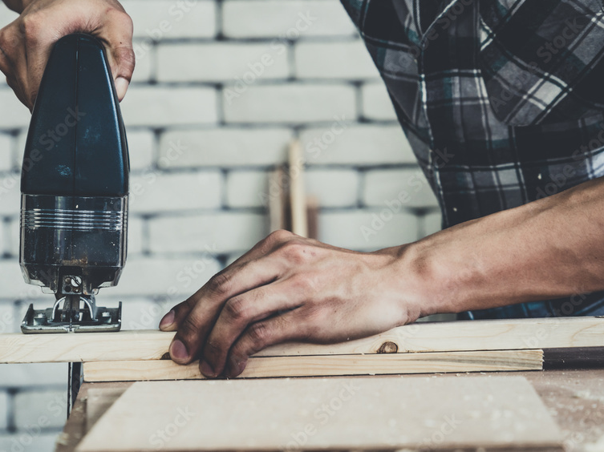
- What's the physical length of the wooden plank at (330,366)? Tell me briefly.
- Taking its longest dimension, the wooden plank at (330,366) measures about 0.310m.
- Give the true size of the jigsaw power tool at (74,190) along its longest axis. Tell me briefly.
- Measured end to end, the jigsaw power tool at (74,190) is approximately 0.200m.
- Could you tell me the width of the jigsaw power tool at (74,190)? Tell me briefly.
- Measured across, the jigsaw power tool at (74,190) comes to 0.069m.
